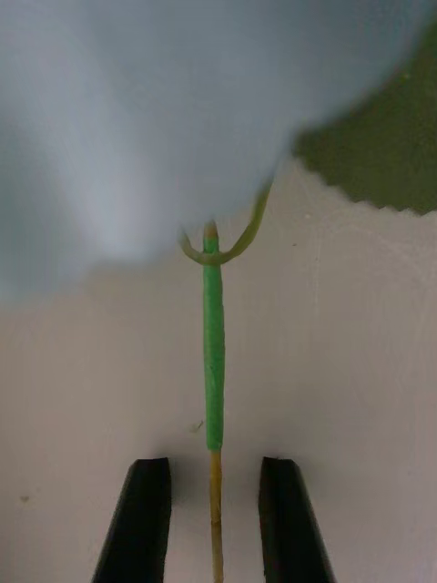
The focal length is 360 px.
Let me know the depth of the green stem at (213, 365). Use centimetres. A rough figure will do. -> It's 10 centimetres away.
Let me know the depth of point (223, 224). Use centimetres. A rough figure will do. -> It's 10 centimetres away.
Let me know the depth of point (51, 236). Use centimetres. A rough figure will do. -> It's 10 centimetres away.
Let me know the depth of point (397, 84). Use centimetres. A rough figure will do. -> It's 9 centimetres away.
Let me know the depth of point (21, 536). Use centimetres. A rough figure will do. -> It's 11 centimetres away.
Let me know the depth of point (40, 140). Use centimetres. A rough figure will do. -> It's 9 centimetres away.
